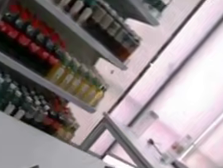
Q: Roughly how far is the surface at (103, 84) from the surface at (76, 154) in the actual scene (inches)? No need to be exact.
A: 44 in
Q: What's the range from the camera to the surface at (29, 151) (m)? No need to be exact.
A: 0.56 m
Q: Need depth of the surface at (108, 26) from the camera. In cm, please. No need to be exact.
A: 171 cm
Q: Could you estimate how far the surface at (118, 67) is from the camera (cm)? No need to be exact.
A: 190 cm
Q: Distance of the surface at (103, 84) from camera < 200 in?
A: yes
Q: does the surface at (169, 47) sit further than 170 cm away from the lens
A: yes
